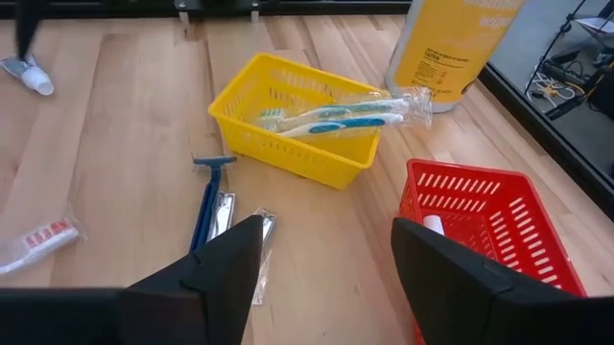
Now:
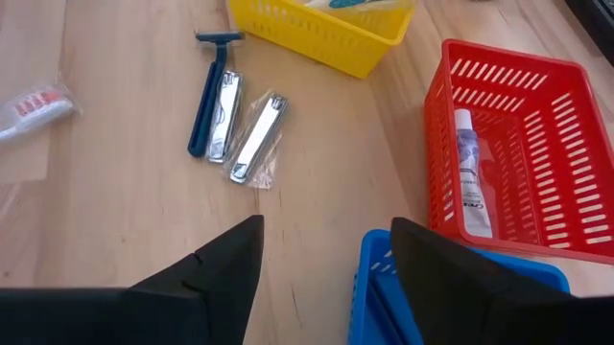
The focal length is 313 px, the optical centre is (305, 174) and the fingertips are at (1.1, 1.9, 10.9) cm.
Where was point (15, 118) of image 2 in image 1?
[25, 251]
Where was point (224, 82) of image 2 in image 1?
[218, 203]
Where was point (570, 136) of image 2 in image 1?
[528, 232]
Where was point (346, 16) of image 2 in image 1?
[323, 143]
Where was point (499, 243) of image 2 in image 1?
out of view
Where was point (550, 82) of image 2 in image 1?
[503, 188]
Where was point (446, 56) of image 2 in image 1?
[411, 172]
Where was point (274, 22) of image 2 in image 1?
[262, 148]
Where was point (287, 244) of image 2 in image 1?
out of view
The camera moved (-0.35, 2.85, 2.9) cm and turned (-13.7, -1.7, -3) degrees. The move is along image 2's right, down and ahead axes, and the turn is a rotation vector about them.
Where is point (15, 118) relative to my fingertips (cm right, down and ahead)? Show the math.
Match in image 1: (25, 251)
Lens distortion: small
Without the rotation = (25, 251) rotated by (13.7, 1.7, 3) degrees = (46, 160)
Disparity in y = 160 − 118 = 42 px
Pixels from centre = 160 − 174 = -14 px
Depth = (focal length × move down − pixels from centre × move ahead) ÷ disparity = (313 × 2.85 − (-14) × 2.9) ÷ 42 = (892.05 − (-40.6)) ÷ 42 = 932.65 ÷ 42 = 22.2 cm
Right of the camera ≈ -20.8 cm
Down from the camera ≈ -4.0 cm
From the fingertips = (right, down, depth) − fingertips = (-20.8, -4.0, 22.2) − (1.1, 1.9, 10.9) = (-21.9, -5.9, 11.3) cm
Between the fingers? no
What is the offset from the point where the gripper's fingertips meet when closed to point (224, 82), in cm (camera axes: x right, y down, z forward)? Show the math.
Match in image 1: (218, 203)
Lens distortion: small
Without the rotation = (218, 203) rotated by (13.7, 1.7, 3) degrees = (228, 123)
Disparity in y = 123 − 82 = 41 px
Pixels from centre = 123 − 174 = -51 px
Depth = (focal length × move down − pixels from centre × move ahead) ÷ disparity = (313 × 2.85 − (-51) × 2.9) ÷ 41 = (892.05 − (-147.9)) ÷ 41 = 1039.95 ÷ 41 = 25.4 cm
Right of the camera = (x − centre x) × depth ÷ focal length = (224 − 305) × 25.4 ÷ 313 = -6.6 cm
Down from the camera = (y − centre y) × depth ÷ focal length = (82 − 174) × 25.4 ÷ 313 = -7.5 cm
From the fingertips = (right, down, depth) − fingertips = (-6.6, -7.5, 25.4) − (1.1, 1.9, 10.9) = (-7.7, -9.4, 14.5) cm
Between the fingers? no
